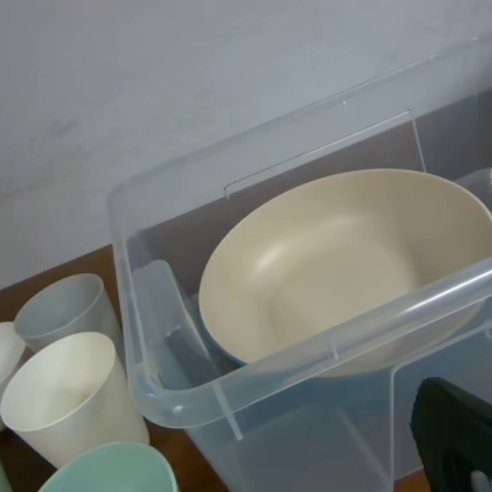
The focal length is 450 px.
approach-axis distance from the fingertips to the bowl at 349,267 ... 246 millimeters.
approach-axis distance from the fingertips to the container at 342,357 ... 45 millimeters.
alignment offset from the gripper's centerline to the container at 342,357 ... 46 millimeters right and 26 millimeters down.
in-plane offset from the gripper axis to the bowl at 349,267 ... 116 millimeters right and 101 millimeters down.
